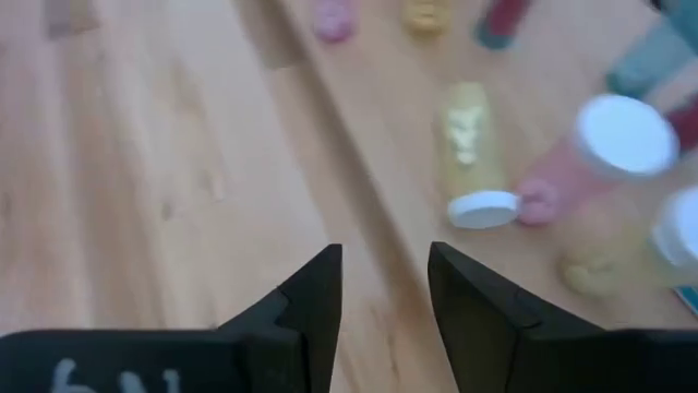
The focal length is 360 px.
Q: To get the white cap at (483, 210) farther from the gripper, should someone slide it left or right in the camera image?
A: Right.
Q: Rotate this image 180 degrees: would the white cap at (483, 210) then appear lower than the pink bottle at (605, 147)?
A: No.
